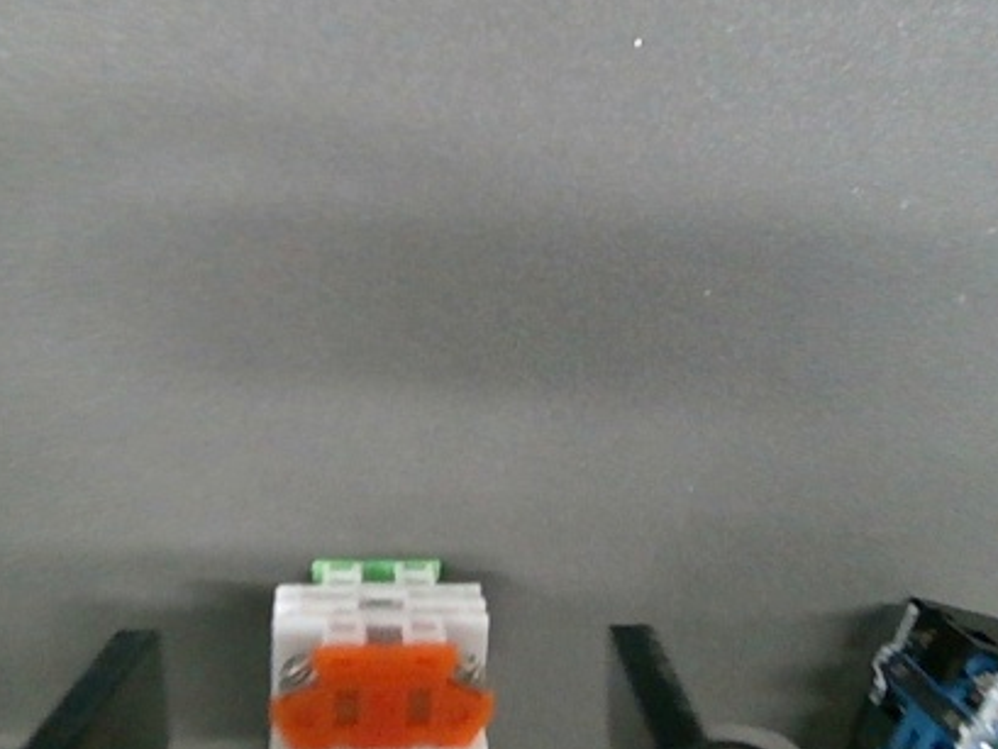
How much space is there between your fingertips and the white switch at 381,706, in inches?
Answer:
0.5
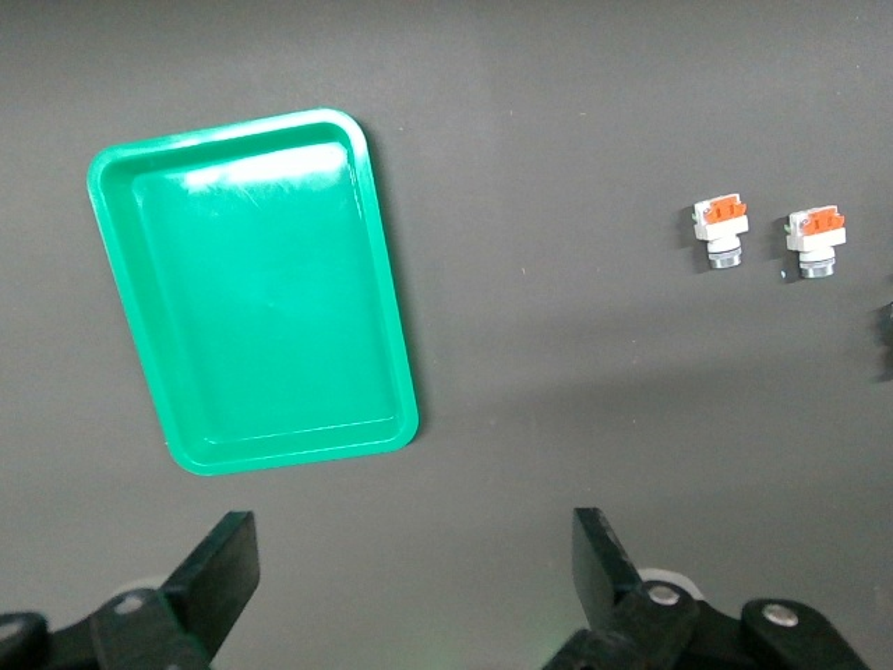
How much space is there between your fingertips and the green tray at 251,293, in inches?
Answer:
17.2
